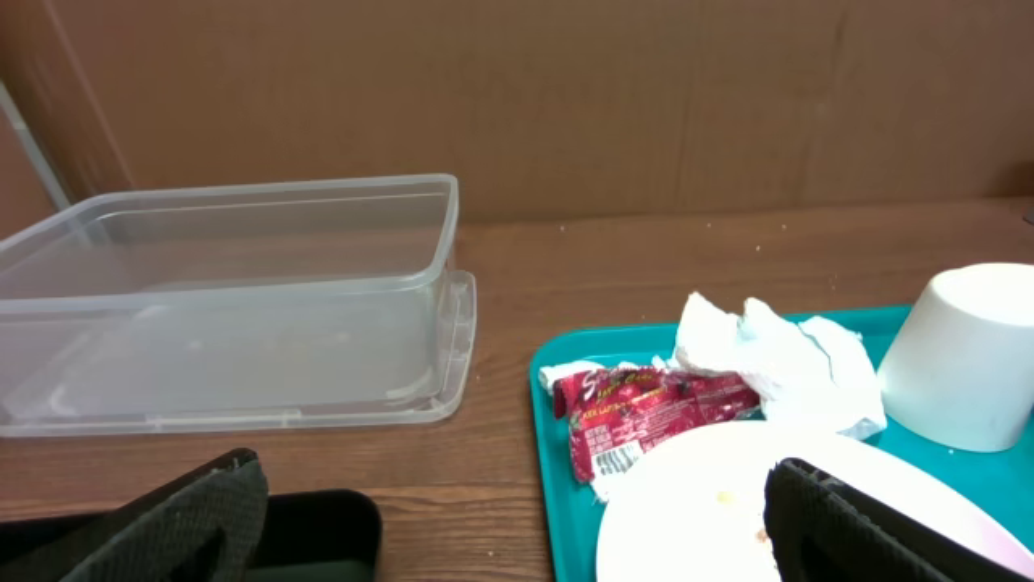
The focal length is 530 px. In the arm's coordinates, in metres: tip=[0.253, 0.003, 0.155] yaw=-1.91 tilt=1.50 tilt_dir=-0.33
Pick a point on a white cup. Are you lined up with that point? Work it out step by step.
White cup: at (957, 369)
Spot straight below the gripper: below the image
Offset right in the image ~ 0.233 m
Offset up in the image ~ 0.160 m
Image right, in the arm's axes = (cos(yaw), sin(yaw)) = (cos(-1.91), sin(-1.91)) = (-0.333, -0.943)
Image up, in the arm's axes = (-sin(yaw), cos(yaw)) = (0.943, -0.333)
Move = offset right * image right + offset up * image up = 0.233 * (-0.333, -0.943) + 0.160 * (0.943, -0.333) = (0.073, -0.273) m
Target = tip + move = (0.253, 0.003) + (0.073, -0.273) = (0.326, -0.270) m
Length of the move = sqrt(0.073**2 + (-0.273)**2) = 0.283 m
Lined up (within 0.02 m)? 0.283 >= 0.02, so no
